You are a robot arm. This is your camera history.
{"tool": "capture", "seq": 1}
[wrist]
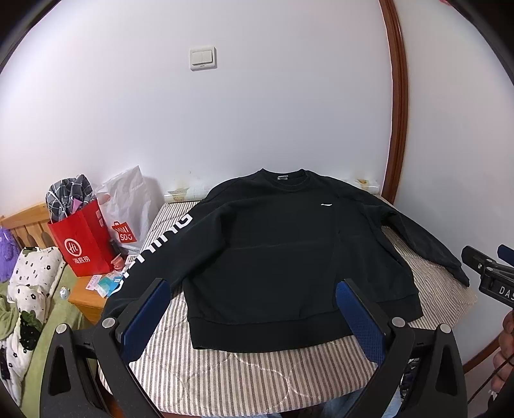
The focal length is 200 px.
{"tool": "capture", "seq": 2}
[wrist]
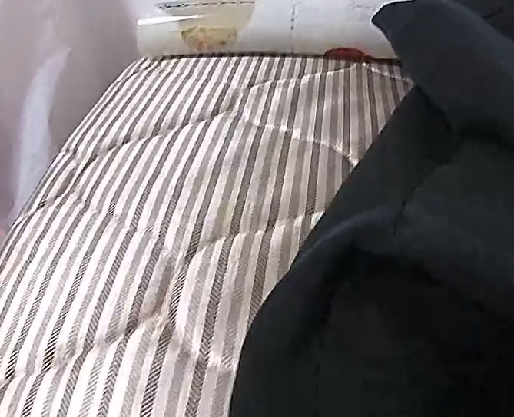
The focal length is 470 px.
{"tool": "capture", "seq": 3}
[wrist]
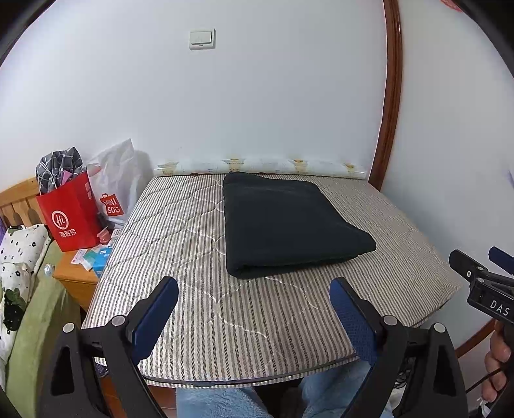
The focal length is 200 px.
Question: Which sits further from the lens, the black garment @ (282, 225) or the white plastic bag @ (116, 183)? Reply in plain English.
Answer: Out of the white plastic bag @ (116, 183) and the black garment @ (282, 225), the one further from the camera is the white plastic bag.

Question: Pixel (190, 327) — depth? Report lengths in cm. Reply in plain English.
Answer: From the lens, pixel (190, 327) is about 24.2 centimeters away.

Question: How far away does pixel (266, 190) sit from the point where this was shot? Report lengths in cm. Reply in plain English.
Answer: Pixel (266, 190) sits 47.6 centimeters from the camera.

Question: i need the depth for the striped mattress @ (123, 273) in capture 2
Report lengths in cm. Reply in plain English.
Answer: Measured from the camera, the striped mattress @ (123, 273) in capture 2 is 19.0 centimeters away.

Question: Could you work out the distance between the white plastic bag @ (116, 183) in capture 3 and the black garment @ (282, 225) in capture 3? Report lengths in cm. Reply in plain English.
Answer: The distance separating the white plastic bag @ (116, 183) in capture 3 and the black garment @ (282, 225) in capture 3 is roughly 57.2 centimeters.

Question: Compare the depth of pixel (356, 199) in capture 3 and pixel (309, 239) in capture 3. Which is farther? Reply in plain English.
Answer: Of pixel (356, 199) in capture 3 and pixel (309, 239) in capture 3, the one farther from the camera is pixel (356, 199) in capture 3.

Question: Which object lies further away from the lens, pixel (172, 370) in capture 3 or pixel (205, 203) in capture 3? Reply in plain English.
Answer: Given pixel (172, 370) in capture 3 and pixel (205, 203) in capture 3, the farther one from the lens is pixel (205, 203) in capture 3.

